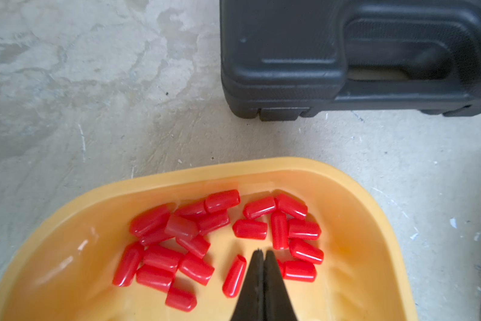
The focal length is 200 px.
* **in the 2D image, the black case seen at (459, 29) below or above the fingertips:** above
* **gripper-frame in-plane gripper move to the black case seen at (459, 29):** right: 12.4cm, up: 9.3cm
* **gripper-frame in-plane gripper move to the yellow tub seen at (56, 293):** left: 9.5cm, down: 0.8cm
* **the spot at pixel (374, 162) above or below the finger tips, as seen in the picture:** above
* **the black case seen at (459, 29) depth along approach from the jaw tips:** 8.5cm
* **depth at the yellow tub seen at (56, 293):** 9.2cm
